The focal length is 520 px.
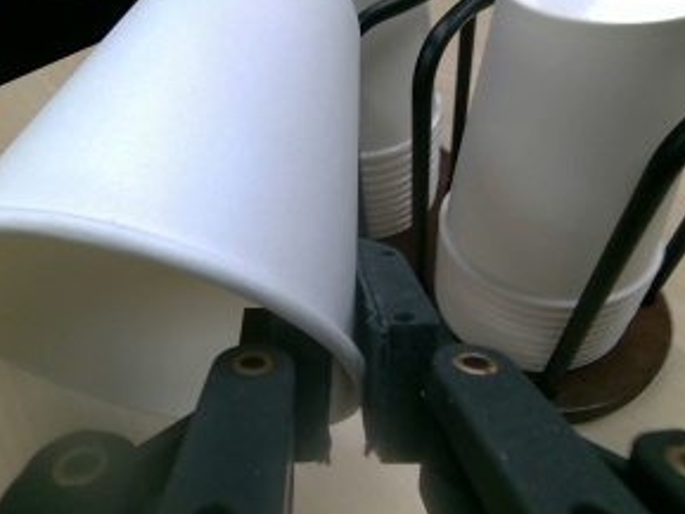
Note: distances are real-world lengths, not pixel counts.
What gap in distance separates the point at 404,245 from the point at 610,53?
0.142 m

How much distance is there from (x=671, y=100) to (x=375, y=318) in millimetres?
101

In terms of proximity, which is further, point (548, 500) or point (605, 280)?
point (605, 280)

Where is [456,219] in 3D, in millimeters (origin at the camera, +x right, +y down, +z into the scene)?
(40, -14, 191)

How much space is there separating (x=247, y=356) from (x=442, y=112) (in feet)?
1.025

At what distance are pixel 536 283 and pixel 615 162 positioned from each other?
0.047 metres

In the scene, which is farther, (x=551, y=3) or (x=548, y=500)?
(x=551, y=3)

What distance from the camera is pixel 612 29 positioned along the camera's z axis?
12.0 cm

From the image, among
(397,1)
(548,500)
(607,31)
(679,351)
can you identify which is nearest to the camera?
(548,500)

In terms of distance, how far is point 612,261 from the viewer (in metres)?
0.146

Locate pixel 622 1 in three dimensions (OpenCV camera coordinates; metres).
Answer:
(0.065, -0.060, 0.126)

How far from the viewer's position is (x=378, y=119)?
21.5 centimetres

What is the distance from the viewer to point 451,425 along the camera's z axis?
6.4 centimetres

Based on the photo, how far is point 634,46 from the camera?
0.397 feet

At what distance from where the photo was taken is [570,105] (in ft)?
0.440

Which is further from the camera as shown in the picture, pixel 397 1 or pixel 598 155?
pixel 397 1

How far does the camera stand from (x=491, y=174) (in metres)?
0.163

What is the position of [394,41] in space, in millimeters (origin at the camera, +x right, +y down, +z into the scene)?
(19, -82, 198)

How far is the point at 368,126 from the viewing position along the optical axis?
216 millimetres

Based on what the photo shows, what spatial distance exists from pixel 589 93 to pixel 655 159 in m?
0.022

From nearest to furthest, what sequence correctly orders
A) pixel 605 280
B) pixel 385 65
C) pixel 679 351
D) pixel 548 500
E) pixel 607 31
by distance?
1. pixel 548 500
2. pixel 607 31
3. pixel 605 280
4. pixel 385 65
5. pixel 679 351

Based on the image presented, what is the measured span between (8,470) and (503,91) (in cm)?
23.9

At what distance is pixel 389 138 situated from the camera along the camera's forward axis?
22.1 centimetres
